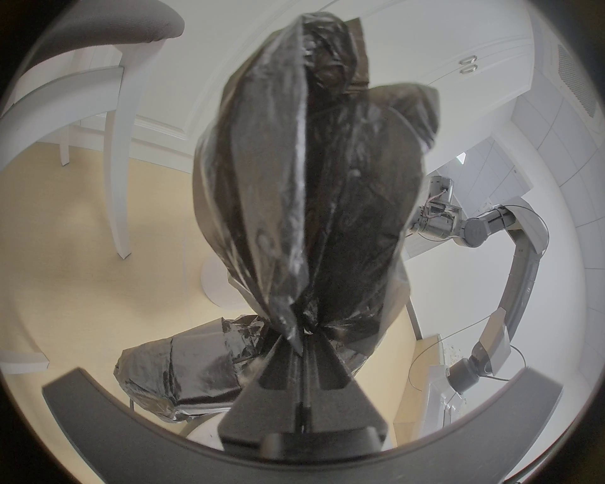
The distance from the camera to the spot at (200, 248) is 42.2 centimeters.
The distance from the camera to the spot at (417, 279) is 185.0 centimeters.
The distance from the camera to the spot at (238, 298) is 43.3 centimeters.
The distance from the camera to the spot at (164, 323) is 27.1 centimeters.
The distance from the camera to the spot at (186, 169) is 46.1 centimeters.
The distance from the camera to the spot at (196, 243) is 41.8 centimeters.
